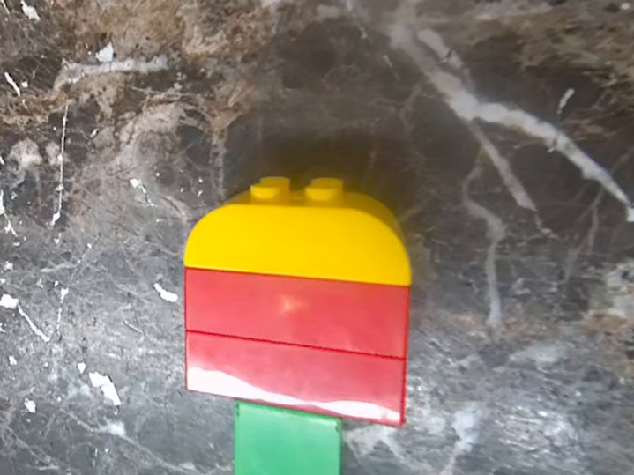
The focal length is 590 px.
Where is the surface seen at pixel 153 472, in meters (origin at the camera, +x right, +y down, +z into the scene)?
(-0.065, 0.088, 0.234)

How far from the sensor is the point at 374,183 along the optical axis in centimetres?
20.5

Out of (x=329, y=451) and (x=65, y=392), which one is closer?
(x=329, y=451)

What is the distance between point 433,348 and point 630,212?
0.063m

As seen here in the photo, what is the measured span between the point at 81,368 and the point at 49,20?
130 millimetres

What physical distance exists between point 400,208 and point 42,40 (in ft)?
0.456

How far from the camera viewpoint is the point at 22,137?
0.696ft

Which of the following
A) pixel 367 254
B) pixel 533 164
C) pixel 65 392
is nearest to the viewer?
pixel 367 254

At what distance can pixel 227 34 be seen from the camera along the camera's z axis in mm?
199

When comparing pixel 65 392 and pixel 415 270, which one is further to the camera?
pixel 65 392

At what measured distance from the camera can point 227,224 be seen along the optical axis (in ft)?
0.587

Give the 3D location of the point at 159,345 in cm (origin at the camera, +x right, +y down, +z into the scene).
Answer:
(-6.0, 3.9, 22.3)

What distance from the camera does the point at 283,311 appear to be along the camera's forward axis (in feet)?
0.597

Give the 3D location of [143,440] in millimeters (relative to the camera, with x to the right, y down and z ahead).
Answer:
(-69, 76, 232)

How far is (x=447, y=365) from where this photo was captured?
21.4 cm

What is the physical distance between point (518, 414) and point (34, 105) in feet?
0.625

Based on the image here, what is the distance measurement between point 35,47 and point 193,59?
64 mm

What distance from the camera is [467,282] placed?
0.685ft

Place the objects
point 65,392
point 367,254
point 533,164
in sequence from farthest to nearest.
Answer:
point 65,392 > point 533,164 > point 367,254

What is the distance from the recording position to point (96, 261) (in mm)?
219

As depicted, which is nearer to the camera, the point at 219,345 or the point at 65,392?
the point at 219,345

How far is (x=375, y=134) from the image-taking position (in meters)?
0.202

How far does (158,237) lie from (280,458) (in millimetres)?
81
